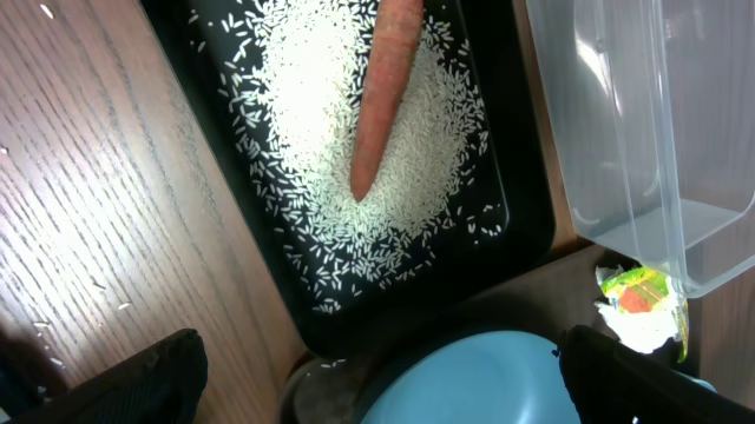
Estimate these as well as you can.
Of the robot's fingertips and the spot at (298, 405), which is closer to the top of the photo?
The robot's fingertips are closer to the top edge than the spot at (298, 405).
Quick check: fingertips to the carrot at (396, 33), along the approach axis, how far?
167 millimetres from the fingertips.
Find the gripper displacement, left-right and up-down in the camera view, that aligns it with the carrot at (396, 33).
Approximately 10 millimetres right and 68 millimetres up.
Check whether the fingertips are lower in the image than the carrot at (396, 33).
Yes.
